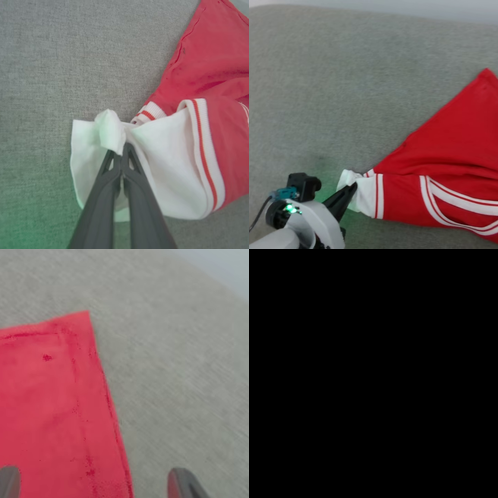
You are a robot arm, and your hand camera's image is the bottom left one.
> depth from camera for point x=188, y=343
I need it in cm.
about 26.4 centimetres
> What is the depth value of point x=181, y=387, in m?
about 0.242 metres
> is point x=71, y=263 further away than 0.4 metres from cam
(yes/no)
no
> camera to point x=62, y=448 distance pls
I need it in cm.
about 20.0 centimetres
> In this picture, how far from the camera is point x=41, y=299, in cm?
about 25.2 centimetres
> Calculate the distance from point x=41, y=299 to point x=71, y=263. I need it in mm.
about 42 millimetres
